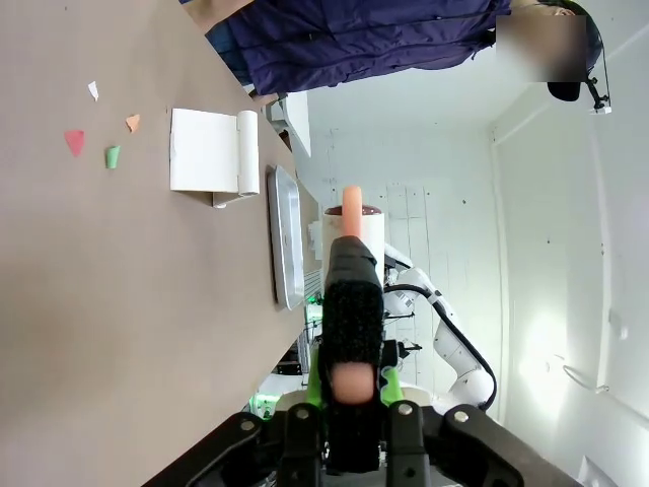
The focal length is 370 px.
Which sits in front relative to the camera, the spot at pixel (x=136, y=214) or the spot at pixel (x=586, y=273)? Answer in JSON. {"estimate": "spot at pixel (x=136, y=214)"}
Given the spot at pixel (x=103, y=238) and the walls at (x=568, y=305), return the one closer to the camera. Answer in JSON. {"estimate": "spot at pixel (x=103, y=238)"}
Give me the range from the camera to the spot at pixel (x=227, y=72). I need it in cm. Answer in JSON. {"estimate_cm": 59.1}
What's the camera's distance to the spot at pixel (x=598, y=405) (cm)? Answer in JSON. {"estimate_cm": 187.5}
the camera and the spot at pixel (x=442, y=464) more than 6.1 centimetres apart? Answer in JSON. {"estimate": true}
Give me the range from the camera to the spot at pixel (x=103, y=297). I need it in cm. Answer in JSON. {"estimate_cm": 26.8}
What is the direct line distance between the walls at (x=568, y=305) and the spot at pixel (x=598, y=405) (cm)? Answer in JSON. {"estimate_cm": 84.6}
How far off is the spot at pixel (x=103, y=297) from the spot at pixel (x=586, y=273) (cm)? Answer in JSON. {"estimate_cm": 282.4}
